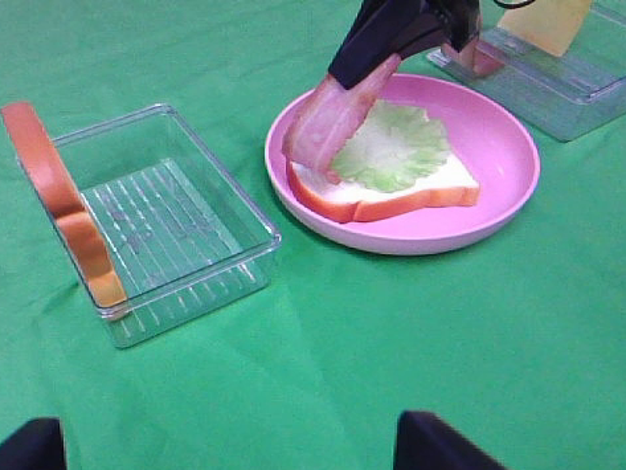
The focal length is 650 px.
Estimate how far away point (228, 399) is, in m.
0.413
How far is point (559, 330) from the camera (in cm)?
43.6
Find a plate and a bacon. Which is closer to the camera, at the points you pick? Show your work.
Plate: at (489, 139), depth ≈ 54.6 cm
Bacon: at (332, 111), depth ≈ 46.1 cm
Compare the depths: 46.1 < 54.6
Closer to the camera: bacon
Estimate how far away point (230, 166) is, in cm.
56.6
